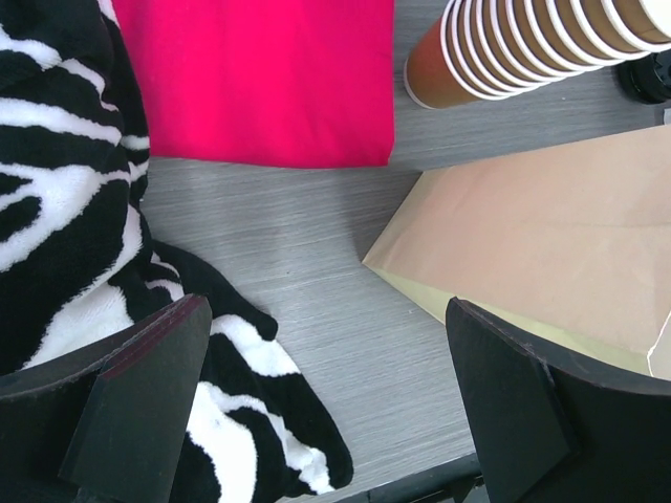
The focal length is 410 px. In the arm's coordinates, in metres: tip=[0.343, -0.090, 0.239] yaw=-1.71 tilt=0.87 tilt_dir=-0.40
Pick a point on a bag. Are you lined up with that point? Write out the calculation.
Bag: at (550, 238)
Going straight down, the gripper lands at: (256, 263)
Error right in the picture ≈ 0.123 m
Error up in the picture ≈ 0.023 m
Picture right, in the arm's axes = (cos(yaw), sin(yaw)) = (cos(-1.71), sin(-1.71)) = (-0.139, -0.990)
Picture up, in the arm's axes = (-sin(yaw), cos(yaw)) = (0.990, -0.139)
Move = error right × picture right + error up × picture up = 0.123 × (-0.139, -0.990) + 0.023 × (0.990, -0.139) = (0.006, -0.125) m
Goal = tip + move = (0.343, -0.090) + (0.006, -0.125) = (0.349, -0.215) m
Length of the move = √(0.006² + (-0.125)²) = 0.125 m
Lined up (within 0.02 m)? 0.125 ≥ 0.02, so no
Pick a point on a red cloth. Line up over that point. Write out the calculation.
Red cloth: at (268, 83)
Going straight down, the gripper lands at: (256, 263)
Error right in the picture ≈ 0.008 m
Error up in the picture ≈ 0.147 m
Picture right, in the arm's axes = (cos(yaw), sin(yaw)) = (cos(-1.71), sin(-1.71)) = (-0.139, -0.990)
Picture up, in the arm's axes = (-sin(yaw), cos(yaw)) = (0.990, -0.139)
Move = error right × picture right + error up × picture up = 0.008 × (-0.139, -0.990) + 0.147 × (0.990, -0.139) = (0.144, -0.028) m
Goal = tip + move = (0.343, -0.090) + (0.144, -0.028) = (0.487, -0.118) m
Length of the move = √(0.144² + (-0.028)²) = 0.147 m
Already lined up (within 0.02 m)? 0.147 ≥ 0.02, so no
